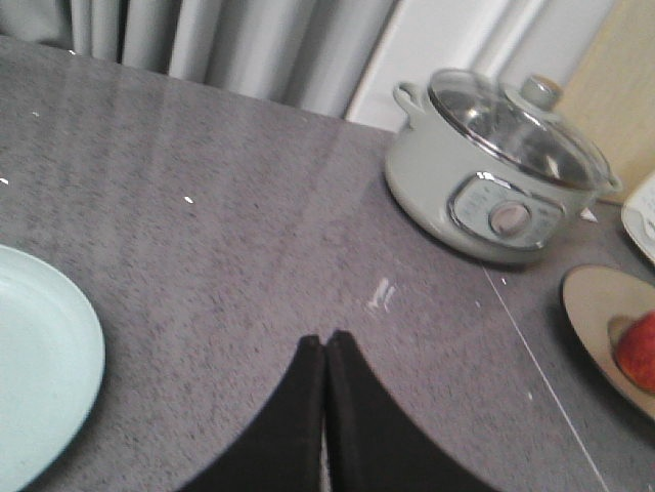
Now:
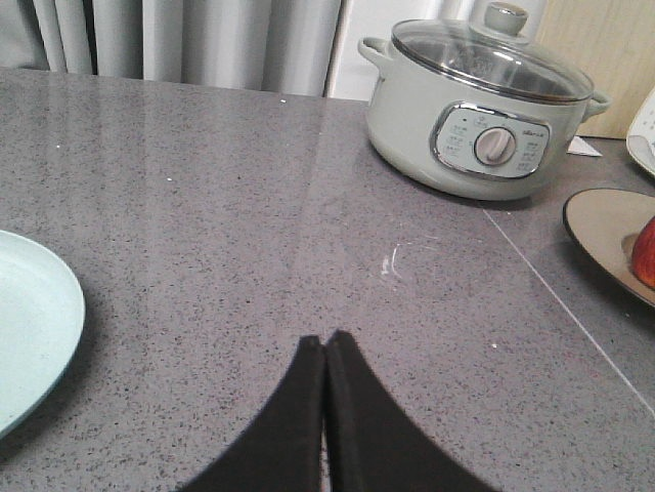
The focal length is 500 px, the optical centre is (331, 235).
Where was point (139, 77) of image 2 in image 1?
[164, 71]
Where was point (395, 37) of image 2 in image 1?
[432, 90]
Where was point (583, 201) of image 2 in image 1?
[581, 279]
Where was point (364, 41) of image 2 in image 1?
[400, 86]
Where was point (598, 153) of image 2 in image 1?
[594, 218]
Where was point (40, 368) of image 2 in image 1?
[54, 412]
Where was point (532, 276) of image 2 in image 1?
[522, 348]
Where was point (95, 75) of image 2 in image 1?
[120, 63]
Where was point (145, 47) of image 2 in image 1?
[176, 43]
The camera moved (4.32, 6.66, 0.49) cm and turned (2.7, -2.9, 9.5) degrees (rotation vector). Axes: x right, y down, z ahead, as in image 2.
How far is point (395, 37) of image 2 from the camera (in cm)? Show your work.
In image 1: (432, 90)
Lens distortion: small
With the camera's turn undone = (432, 90) rotated by (-2.7, 2.9, -9.5) degrees = (434, 97)
Parallax in y = 97 - 37 = 60 px
Pixels from centre = 97 - 235 = -138 px
Depth = (focal length × move down - pixels from centre × move ahead) / parallax = (500 × 6.66 - (-138) × 0.49) / 60 = (3330 - (-67.62)) / 60 = 3397.62 / 60 = 56.6 cm
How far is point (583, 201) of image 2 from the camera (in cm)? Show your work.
In image 1: (581, 279)
Lens distortion: small
With the camera's turn undone = (581, 279) rotated by (-2.7, 2.9, -9.5) degrees = (620, 259)
Parallax in y = 259 - 201 = 58 px
Pixels from centre = 259 - 235 = 24 px
Depth = (focal length × move down - pixels from centre × move ahead) / parallax = (500 × 6.66 - 24 × 0.49) / 58 = (3330 - 11.76) / 58 = 3318.24 / 58 = 57.2 cm
